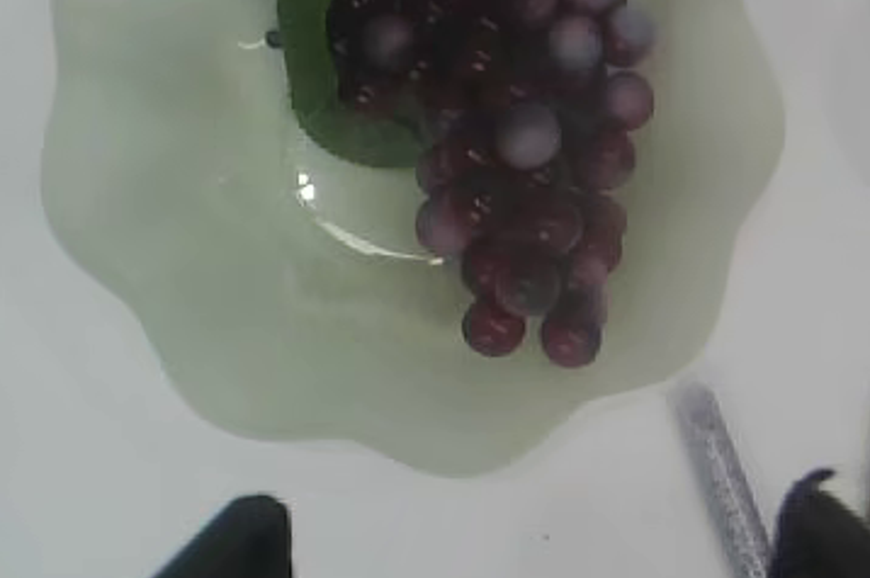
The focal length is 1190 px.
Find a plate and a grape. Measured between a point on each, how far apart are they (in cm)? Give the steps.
Plate: at (297, 314), depth ≈ 38.3 cm
Grape: at (492, 329), depth ≈ 33.9 cm
Offset across the image ≈ 6.3 cm
Depth offset = 38.3 - 33.9 = 4.4 cm
Straight-line distance = √(offset across the image² + depth offset²) = √(6.3² + 4.4²) = 7.7 cm
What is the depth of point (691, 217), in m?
0.37
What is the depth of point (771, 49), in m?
0.42
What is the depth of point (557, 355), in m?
0.34
